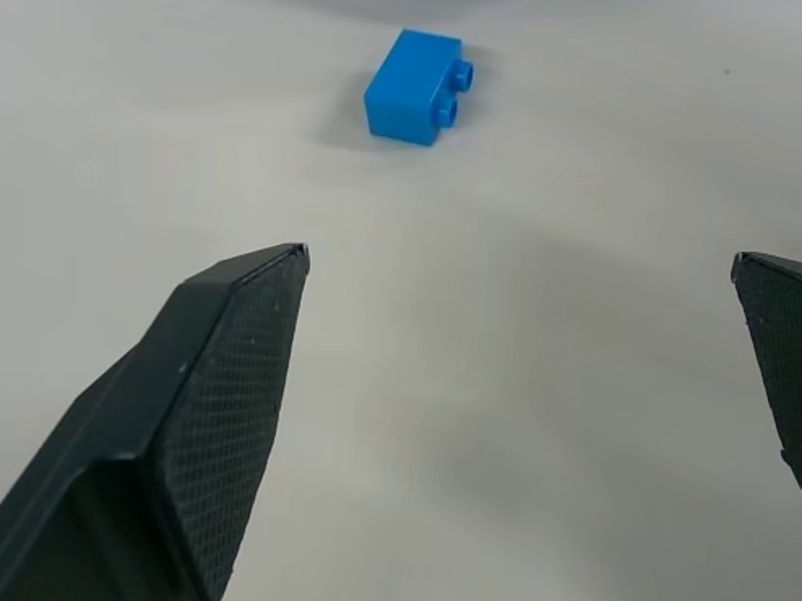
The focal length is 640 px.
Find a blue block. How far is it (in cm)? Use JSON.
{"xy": [418, 88], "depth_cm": 18.3}
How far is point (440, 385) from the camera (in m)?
0.130
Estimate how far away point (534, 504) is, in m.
0.114
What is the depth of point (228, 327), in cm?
7.1
